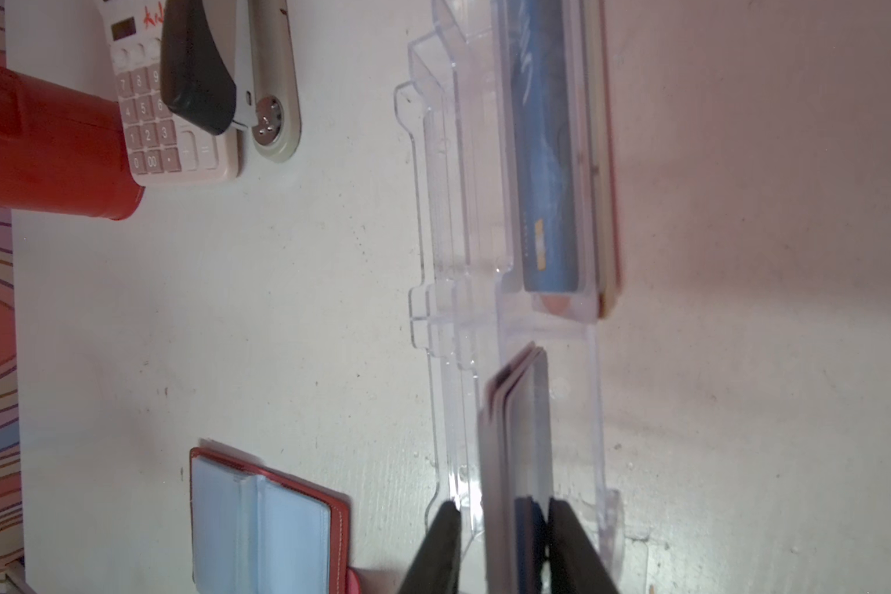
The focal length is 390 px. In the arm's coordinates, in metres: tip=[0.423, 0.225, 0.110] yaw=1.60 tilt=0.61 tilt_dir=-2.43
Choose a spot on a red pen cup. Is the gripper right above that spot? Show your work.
Red pen cup: pixel (42, 134)
Going straight down, the gripper lands at: (585, 418)
Gap right in the picture ≈ -0.357 m
Gap up in the picture ≈ 0.155 m
Picture right, in the arm's axes = (cos(yaw), sin(yaw)) = (cos(1.60), sin(1.60)) = (-0.029, 1.000)
Picture up, in the arm's axes = (-sin(yaw), cos(yaw)) = (-1.000, -0.029)
Move = gap right * picture right + gap up * picture up = -0.357 * (-0.029, 1.000) + 0.155 * (-1.000, -0.029) = (-0.145, -0.361) m
Goal = tip + move = (0.423, 0.225) + (-0.145, -0.361) = (0.278, -0.136) m
Length of the move = sqrt((-0.145)^2 + (-0.361)^2) = 0.389 m
Lined up (within 0.02 m)? 0.389 >= 0.02, so no
